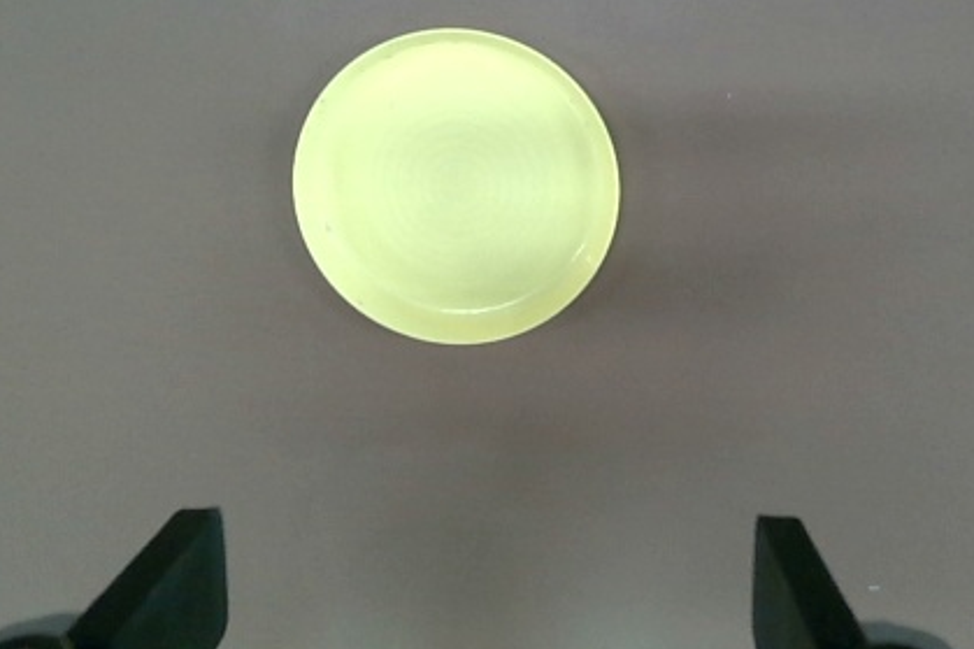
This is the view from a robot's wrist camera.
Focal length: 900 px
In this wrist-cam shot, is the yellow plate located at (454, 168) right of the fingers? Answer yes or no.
no

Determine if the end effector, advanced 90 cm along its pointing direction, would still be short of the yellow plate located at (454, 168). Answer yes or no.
no

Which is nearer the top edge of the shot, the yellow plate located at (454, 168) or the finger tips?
the yellow plate located at (454, 168)

